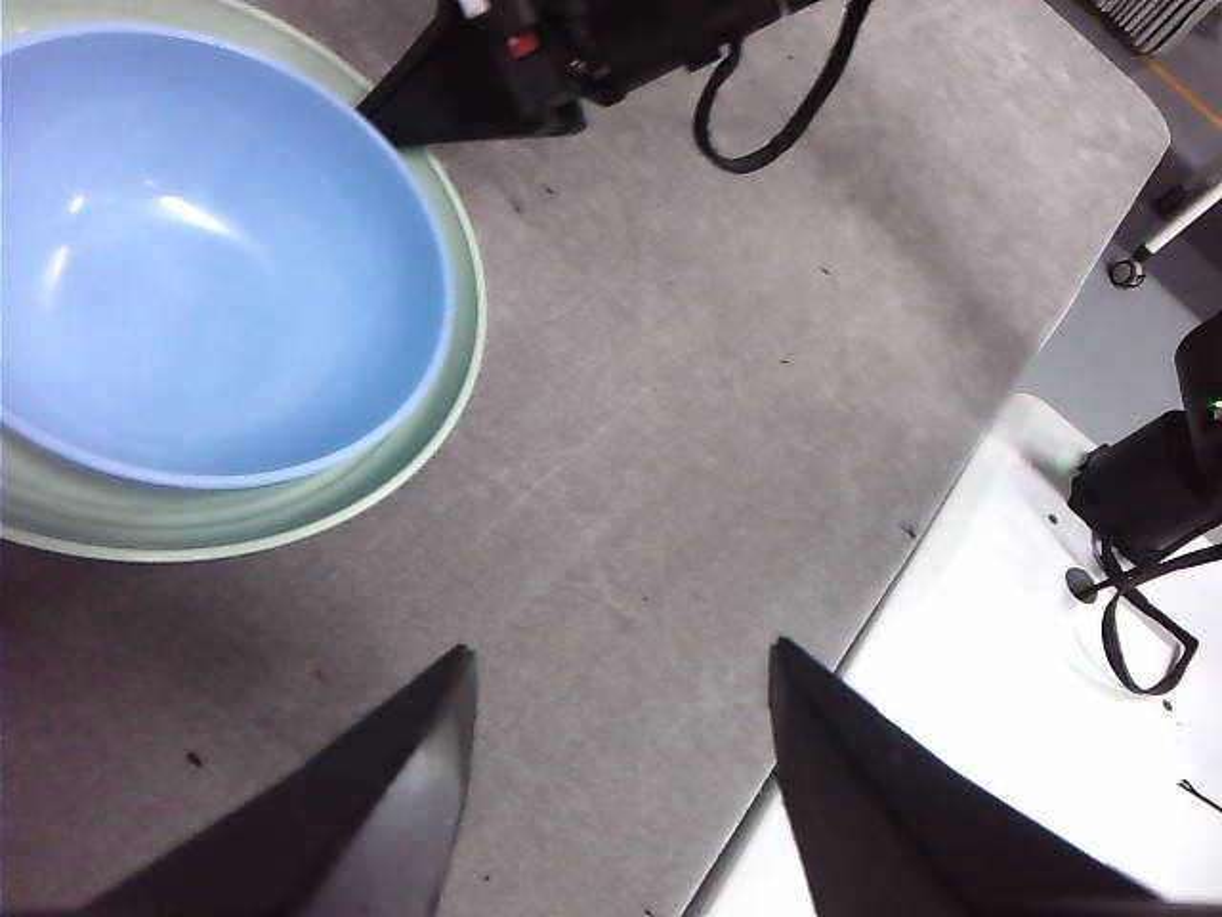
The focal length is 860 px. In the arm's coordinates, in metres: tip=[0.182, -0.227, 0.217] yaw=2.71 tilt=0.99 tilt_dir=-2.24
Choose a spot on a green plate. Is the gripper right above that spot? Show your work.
Green plate: at (65, 507)
Where the gripper would land: (425, 879)
Gap right in the picture ≈ -0.116 m
Gap up in the picture ≈ 0.081 m
Picture right, in the arm's axes = (cos(yaw), sin(yaw)) = (cos(2.71), sin(2.71)) = (-0.908, 0.418)
Picture up, in the arm's axes = (-sin(yaw), cos(yaw)) = (-0.418, -0.908)
Move = gap right × picture right + gap up × picture up = -0.116 × (-0.908, 0.418) + 0.081 × (-0.418, -0.908) = (0.071, -0.122) m
Target = tip + move = (0.182, -0.227) + (0.071, -0.122) = (0.253, -0.349) m
Length of the move = √(0.071² + (-0.122)²) = 0.141 m
Lined up (within 0.02 m)? 0.141 ≥ 0.02, so no
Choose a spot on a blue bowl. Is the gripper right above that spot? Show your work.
Blue bowl: at (226, 291)
Where the gripper would land: (425, 879)
Gap right in the picture ≈ -0.097 m
Gap up in the picture ≈ 0.173 m
Picture right, in the arm's axes = (cos(yaw), sin(yaw)) = (cos(2.71), sin(2.71)) = (-0.908, 0.418)
Picture up, in the arm's axes = (-sin(yaw), cos(yaw)) = (-0.418, -0.908)
Move = gap right × picture right + gap up × picture up = -0.097 × (-0.908, 0.418) + 0.173 × (-0.418, -0.908) = (0.016, -0.198) m
Target = tip + move = (0.182, -0.227) + (0.016, -0.198) = (0.198, -0.425) m
Length of the move = √(0.016² + (-0.198)²) = 0.199 m
Lined up (within 0.02 m)? 0.199 ≥ 0.02, so no
